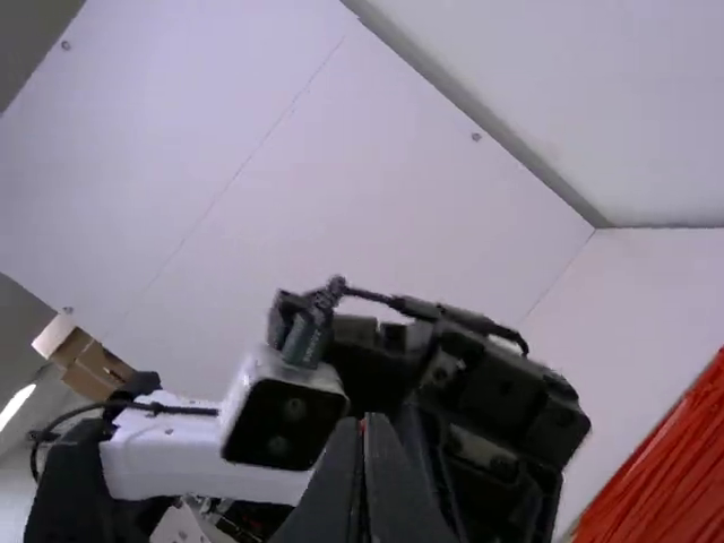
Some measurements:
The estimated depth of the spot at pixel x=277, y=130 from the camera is eighty centimetres.
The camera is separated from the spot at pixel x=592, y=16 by forty-nine centimetres.
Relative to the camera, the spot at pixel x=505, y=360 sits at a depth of seventeen centimetres.
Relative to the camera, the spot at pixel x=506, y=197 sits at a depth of eighty-five centimetres.
